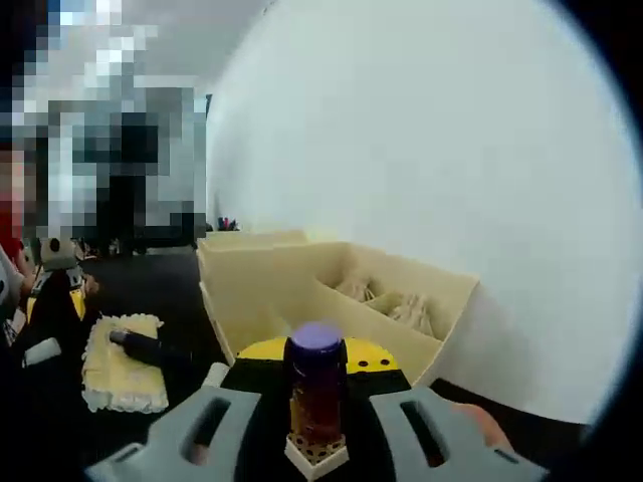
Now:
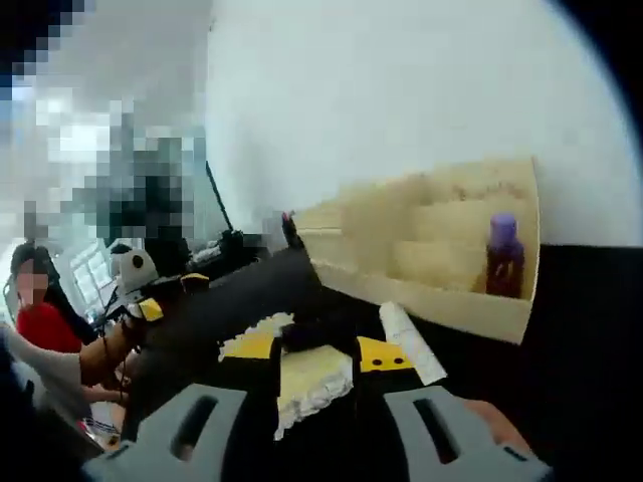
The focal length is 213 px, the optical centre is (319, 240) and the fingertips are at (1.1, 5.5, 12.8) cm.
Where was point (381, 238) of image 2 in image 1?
[258, 296]
